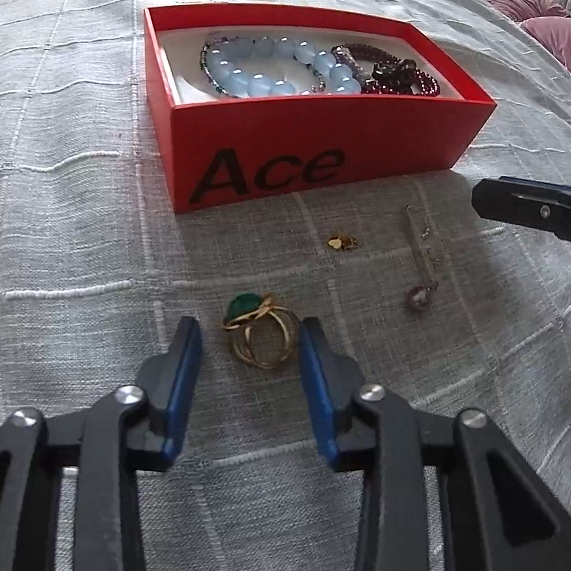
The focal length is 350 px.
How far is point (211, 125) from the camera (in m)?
0.113
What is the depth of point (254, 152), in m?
0.131
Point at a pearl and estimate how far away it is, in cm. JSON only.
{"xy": [305, 52], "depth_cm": 15.8}
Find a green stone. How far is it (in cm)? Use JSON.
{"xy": [248, 302], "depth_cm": 13.2}
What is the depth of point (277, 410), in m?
0.114
